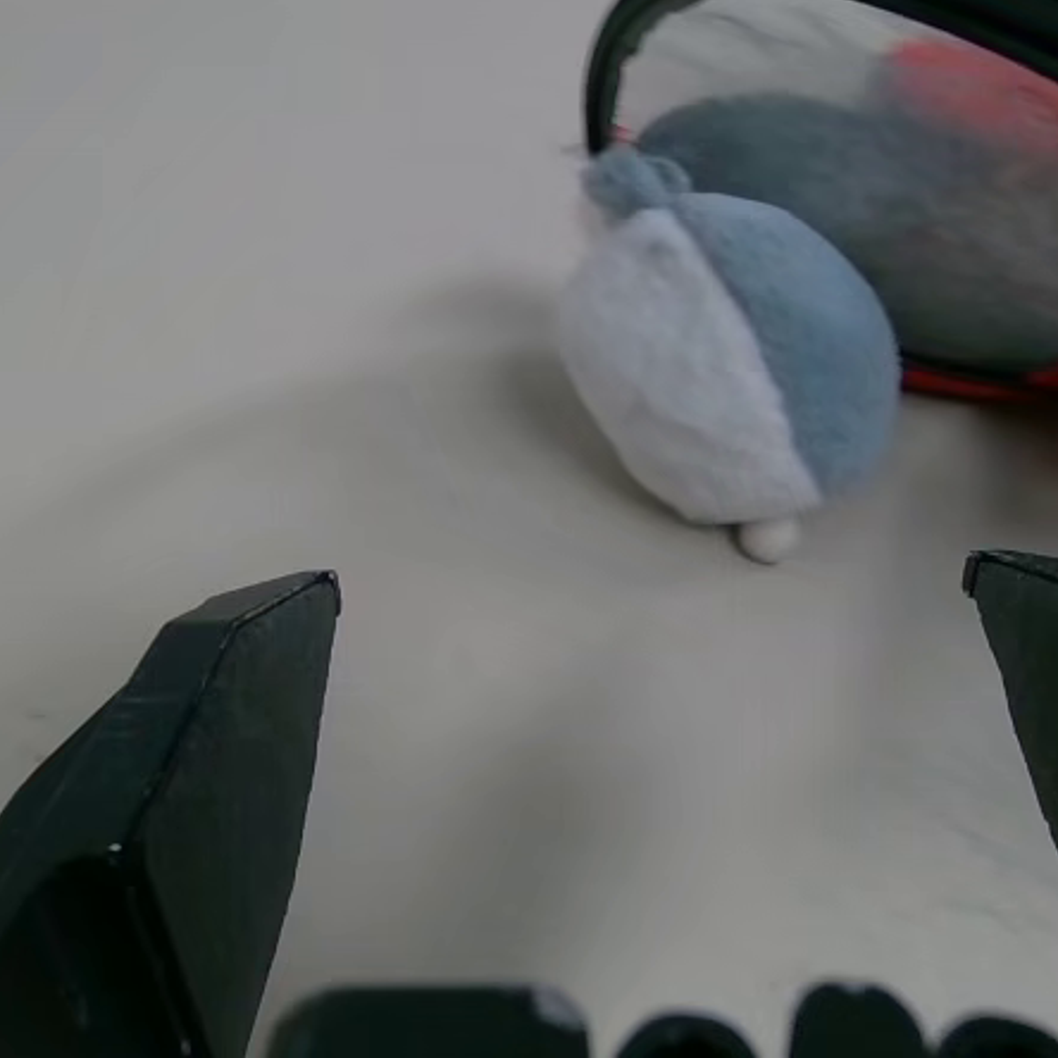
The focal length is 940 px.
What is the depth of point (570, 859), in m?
0.141
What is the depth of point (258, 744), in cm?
7.7
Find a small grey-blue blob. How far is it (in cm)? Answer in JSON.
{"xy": [811, 308], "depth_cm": 15.9}
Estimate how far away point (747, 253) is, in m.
0.160
